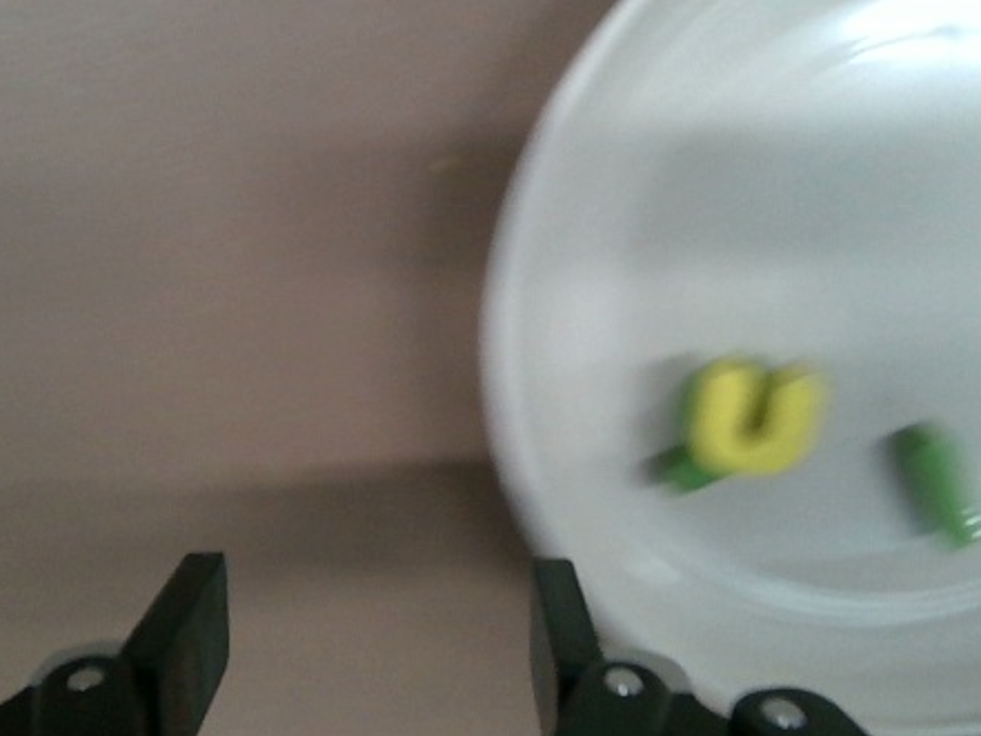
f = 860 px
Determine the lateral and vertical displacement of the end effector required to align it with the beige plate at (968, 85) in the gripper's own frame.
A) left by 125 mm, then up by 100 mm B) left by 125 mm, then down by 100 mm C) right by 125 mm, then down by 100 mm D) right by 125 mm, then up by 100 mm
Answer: D
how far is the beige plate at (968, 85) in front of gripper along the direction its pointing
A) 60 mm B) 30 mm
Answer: B
